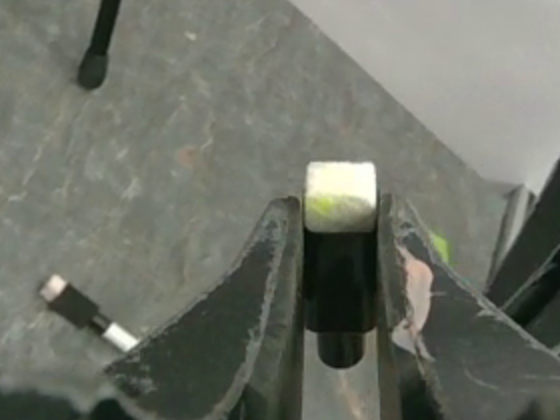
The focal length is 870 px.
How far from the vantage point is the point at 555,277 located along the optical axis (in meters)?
0.318

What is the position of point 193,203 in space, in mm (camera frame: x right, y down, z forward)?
(-57, -6, 594)

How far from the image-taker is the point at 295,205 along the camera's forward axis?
0.443ft

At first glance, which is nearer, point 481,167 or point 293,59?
point 293,59

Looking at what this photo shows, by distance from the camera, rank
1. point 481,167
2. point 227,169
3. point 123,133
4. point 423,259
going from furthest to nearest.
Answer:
point 481,167 → point 227,169 → point 123,133 → point 423,259

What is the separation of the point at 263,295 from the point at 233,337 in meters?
0.013

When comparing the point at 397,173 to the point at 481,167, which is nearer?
the point at 397,173

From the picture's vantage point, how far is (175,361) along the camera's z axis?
0.082m

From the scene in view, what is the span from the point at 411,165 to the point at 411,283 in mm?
687

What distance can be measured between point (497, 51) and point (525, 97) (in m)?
0.054

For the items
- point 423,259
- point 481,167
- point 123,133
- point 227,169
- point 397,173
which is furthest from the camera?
point 481,167

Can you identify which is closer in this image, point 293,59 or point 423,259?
point 423,259

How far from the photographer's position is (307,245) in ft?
0.447

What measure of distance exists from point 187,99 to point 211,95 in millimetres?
27

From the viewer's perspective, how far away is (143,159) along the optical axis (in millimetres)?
588

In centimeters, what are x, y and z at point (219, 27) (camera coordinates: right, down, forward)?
(-5.0, -15.3, 71.5)

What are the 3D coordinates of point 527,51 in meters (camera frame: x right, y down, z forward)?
(0.232, -0.148, 0.782)

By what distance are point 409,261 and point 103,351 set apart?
411 mm

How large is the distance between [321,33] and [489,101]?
0.579 feet

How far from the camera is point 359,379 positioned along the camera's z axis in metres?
0.600

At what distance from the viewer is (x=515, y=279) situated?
0.323 m

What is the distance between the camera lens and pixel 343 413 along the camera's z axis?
1.891 ft

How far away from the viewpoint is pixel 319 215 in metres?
0.136
